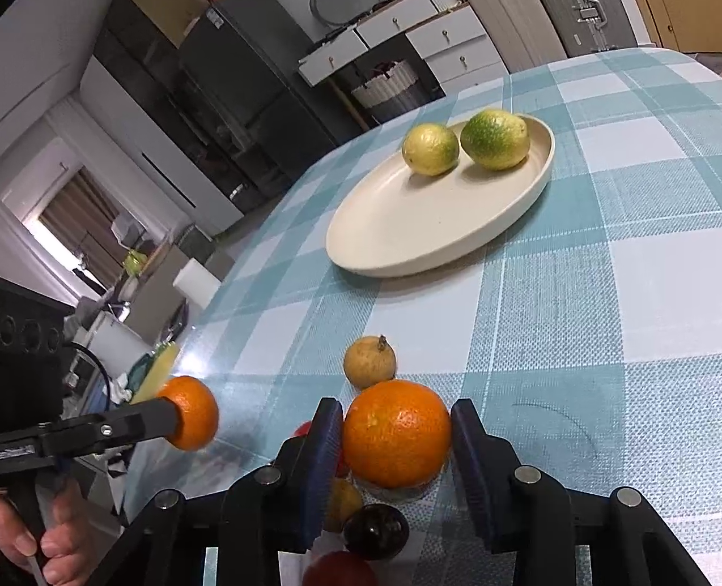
Find out if the dark plum-like fruit at pixel (377,531) is farther than 7.2 centimetres from the camera
Return a boolean. true
Is the red fruit at pixel (340,585) further back in the scene than the wicker basket at pixel (385,86)? Return a boolean. false
I need to know which of point (442,61) and the yellow fruit at pixel (343,503) is farther from the camera. Probably point (442,61).
Point (285,308) is how far from the camera? Report lengths in cm. Round it. Its depth is about 32 centimetres.
If you measured from the camera, how much farther would point (432,269) be than point (606,572)? Report lengths in cm. Round it. Something like 19 centimetres.
How far away does point (143,332) sit from the point where this was shot? Report lengths in cm. Round it. 110 centimetres, roughly.
Range to point (471,429)? Report lengths in cm. Round it. Approximately 10 centimetres.
Please tell me the depth of point (659,118) as seen from the camera. Report lengths in cm. Round it. 18 centimetres from the camera.
